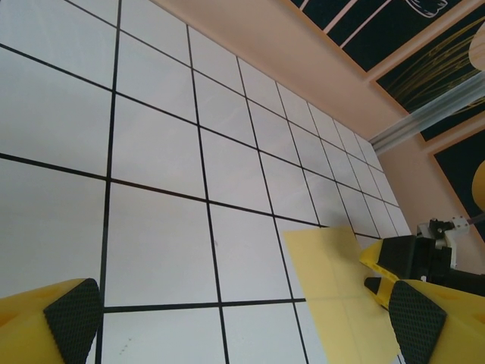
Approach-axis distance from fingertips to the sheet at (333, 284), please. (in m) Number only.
0.220
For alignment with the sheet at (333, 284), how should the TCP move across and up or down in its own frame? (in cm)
11.7 right / 21.6 down
